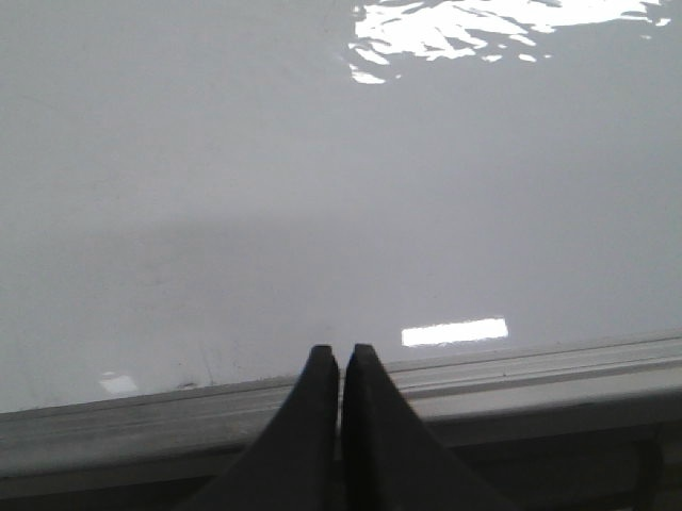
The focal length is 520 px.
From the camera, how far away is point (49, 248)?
0.17m

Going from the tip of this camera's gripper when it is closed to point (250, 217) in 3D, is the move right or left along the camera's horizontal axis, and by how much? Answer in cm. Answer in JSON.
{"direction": "left", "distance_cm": 2.9}

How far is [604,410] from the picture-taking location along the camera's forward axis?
0.16 meters

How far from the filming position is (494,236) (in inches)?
6.69

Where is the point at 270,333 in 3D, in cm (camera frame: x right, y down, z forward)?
(-2.3, 3.2, 16.7)

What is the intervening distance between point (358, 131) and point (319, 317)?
62 mm

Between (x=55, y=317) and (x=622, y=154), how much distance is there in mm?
194

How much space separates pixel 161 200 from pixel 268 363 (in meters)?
0.06

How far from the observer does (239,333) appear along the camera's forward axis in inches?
6.60

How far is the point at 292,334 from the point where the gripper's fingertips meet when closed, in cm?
5.3

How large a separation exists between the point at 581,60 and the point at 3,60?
0.641 ft

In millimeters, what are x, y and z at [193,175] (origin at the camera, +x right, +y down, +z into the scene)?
(-49, -19, 173)

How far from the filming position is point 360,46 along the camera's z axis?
17.8 centimetres

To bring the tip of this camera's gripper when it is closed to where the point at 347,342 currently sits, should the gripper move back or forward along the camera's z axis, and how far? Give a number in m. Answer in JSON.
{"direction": "forward", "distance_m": 0.050}

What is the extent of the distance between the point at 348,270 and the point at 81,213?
0.293 feet

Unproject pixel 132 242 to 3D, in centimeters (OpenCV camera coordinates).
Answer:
(-6.8, 0.3, 17.1)

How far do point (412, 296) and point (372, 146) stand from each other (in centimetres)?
5.1

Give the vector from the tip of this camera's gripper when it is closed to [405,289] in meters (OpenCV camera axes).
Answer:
(0.021, -0.016, 0.051)

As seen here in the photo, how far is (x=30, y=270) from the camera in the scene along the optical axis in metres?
0.17

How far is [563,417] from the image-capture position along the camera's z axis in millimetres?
163

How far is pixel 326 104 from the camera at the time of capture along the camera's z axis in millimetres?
174

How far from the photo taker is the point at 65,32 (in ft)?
0.58
